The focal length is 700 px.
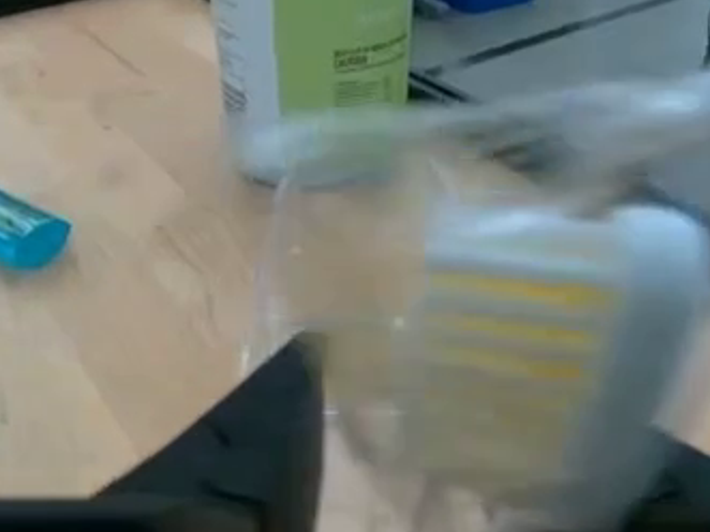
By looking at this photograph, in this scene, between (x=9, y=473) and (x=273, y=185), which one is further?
(x=273, y=185)

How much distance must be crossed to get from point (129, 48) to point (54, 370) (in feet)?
1.126

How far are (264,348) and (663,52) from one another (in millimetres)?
2903

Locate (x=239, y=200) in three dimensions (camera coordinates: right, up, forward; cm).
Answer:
(-6.3, 3.6, 37.4)

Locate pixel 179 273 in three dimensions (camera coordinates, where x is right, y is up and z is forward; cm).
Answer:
(-8.4, -0.3, 32.7)

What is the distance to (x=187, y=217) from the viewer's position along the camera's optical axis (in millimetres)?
361

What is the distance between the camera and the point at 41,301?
1.014 feet

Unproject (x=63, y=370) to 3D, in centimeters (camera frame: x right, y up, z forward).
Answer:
(-11.9, -4.2, 27.9)

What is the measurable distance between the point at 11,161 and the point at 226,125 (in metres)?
0.136

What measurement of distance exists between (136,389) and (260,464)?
223 millimetres

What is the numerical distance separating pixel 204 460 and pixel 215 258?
0.909ft

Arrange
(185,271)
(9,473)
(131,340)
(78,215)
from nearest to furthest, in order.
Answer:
(9,473)
(131,340)
(185,271)
(78,215)

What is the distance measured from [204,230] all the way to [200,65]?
0.212 meters

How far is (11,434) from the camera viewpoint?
0.253 metres

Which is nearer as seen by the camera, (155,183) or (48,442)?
(48,442)

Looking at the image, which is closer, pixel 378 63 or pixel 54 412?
pixel 54 412

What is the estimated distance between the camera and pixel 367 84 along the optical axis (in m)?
0.351

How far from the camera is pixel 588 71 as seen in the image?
260.6 centimetres

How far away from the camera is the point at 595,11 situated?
307.9 centimetres

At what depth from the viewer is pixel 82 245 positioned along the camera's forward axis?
342mm

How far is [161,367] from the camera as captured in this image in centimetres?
28.1

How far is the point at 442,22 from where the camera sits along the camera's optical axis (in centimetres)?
299.4

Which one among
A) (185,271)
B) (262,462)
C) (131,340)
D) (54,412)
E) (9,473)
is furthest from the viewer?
(185,271)
